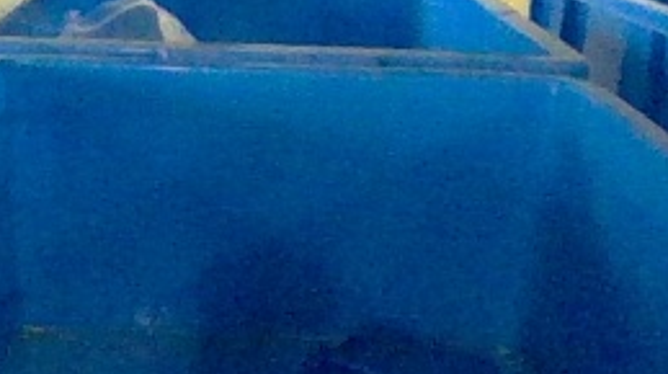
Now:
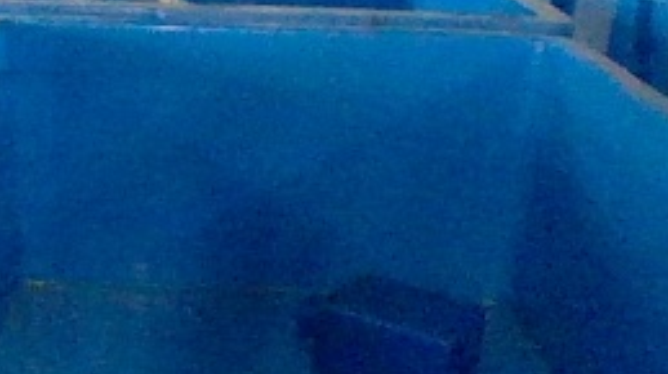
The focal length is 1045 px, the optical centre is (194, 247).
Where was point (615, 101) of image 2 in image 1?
[635, 151]
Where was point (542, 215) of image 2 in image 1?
[557, 263]
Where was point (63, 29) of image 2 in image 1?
[62, 70]
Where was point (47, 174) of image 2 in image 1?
[46, 217]
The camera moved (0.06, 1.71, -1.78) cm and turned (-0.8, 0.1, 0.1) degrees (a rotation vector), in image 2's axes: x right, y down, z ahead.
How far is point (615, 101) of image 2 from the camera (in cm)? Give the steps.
Same point in image 1: (635, 151)
Lens distortion: small
Without the rotation = (635, 151) rotated by (0.8, -0.1, -0.1) degrees = (633, 136)
Disparity in y = 136 - 101 = 35 px
Pixels from centre = 136 - 247 = -111 px
Depth = (focal length * move down - pixels from centre * move ahead) / disparity = (1045 * 1.71 - (-111) * (-1.78)) / 35 = (1786.95 - 197.58) / 35 = 1589.37 / 35 = 45.4 cm
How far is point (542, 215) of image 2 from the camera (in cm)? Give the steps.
Same point in image 1: (557, 263)
Lens distortion: small
Without the rotation = (557, 263) rotated by (0.8, -0.1, -0.1) degrees = (555, 248)
Disparity in y = 248 - 215 = 33 px
Pixels from centre = 248 - 247 = 1 px
Depth = (focal length * move down - pixels from centre * move ahead) / disparity = (1045 * 1.71 - 1 * (-1.78)) / 33 = (1786.95 - (-1.78)) / 33 = 1788.73 / 33 = 54.2 cm
